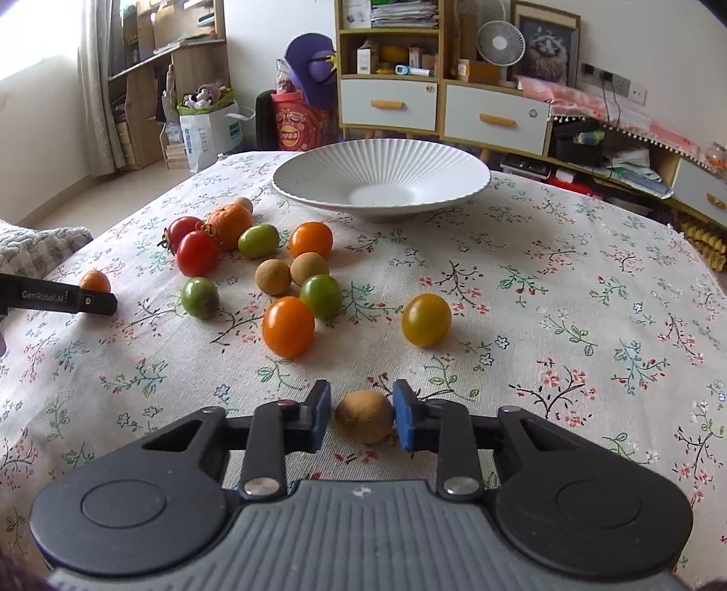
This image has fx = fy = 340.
How far does the yellow cherry tomato at pixel <426, 319> sit from the brown longan at pixel <365, 416>?

~7.0 centimetres.

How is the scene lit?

Soft, bright indoor daylight

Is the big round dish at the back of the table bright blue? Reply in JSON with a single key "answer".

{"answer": "no"}

How far away does the brown longan at pixel <365, 416> sit from the point where this was shot?

~13.9 centimetres.

Find the difference in distance from the camera, the point at <551, 272> versus the yellow cherry tomato at pixel <426, 319>.

~6.2 centimetres.

Could you estimate how far the point at <547, 64> is from the camera?

~89.9 centimetres.

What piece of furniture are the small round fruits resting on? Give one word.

Table

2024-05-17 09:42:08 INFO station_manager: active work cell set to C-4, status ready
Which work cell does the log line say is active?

The active work cell is C-4.

